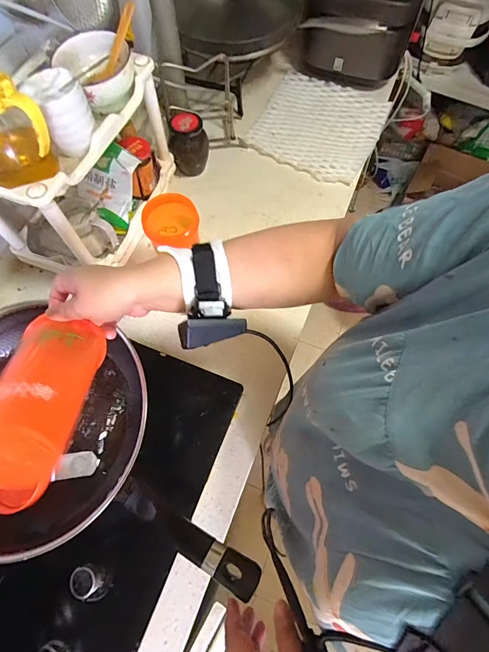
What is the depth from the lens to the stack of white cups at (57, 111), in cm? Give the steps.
Edges: (35, 73), (86, 154)
True span parallel to the image plane ≈ 14.2 cm
Span in pixels = √((86 - 35)² + (154 - 73)²) = 96 px
Focal length ≈ 350 px
Depth = focal length · true span / span in pixels = 350 · 14.2 / 96 = 51.8 cm
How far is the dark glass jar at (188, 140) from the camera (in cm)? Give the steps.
Edges: (188, 111), (188, 177)
True span parallel to the image plane ≈ 14.8 cm
Span in pixels = 177 - 111 = 66 px
Depth = focal length · true span / span in pixels = 350 · 14.8 / 66 = 78.5 cm
